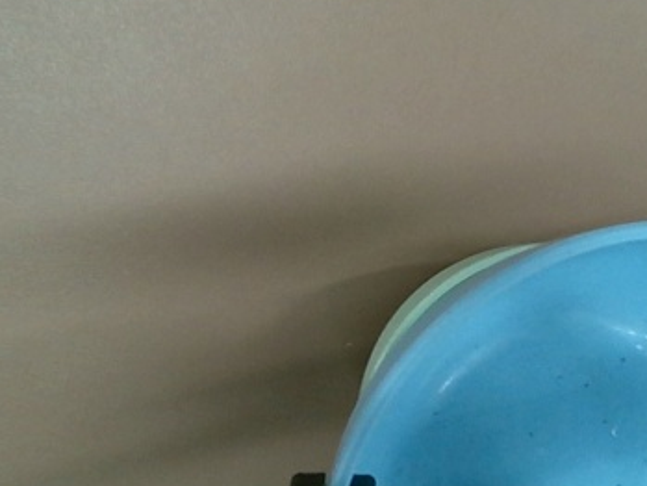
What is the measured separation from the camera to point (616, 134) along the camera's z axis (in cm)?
28.9

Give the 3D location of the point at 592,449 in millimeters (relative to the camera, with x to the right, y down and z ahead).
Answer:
(69, 53, 178)

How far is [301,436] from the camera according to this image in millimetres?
291

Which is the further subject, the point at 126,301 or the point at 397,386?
the point at 126,301

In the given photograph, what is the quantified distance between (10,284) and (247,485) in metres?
0.119

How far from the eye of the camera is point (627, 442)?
177 mm

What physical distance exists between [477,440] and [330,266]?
0.115 m

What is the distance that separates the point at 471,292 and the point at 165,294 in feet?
0.525

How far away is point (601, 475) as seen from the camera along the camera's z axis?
17.9cm

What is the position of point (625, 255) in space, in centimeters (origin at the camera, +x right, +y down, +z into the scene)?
(6.7, 0.3, 15.5)

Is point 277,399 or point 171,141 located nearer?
point 171,141

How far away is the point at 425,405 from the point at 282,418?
125 mm

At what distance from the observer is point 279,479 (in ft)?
0.962

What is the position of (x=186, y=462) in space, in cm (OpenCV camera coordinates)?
(-5.3, 8.6, 28.5)

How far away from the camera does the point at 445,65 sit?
0.272 m

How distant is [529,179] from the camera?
0.939ft

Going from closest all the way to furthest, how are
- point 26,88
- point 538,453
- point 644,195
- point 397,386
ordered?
point 397,386 < point 538,453 < point 26,88 < point 644,195

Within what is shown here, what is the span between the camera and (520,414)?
177mm

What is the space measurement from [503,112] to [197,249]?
12.9cm

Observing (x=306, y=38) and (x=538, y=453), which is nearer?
(x=538, y=453)

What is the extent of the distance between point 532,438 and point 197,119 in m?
0.159

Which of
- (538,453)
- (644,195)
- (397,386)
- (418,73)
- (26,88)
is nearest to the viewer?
(397,386)

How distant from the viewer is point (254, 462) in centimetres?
29.0
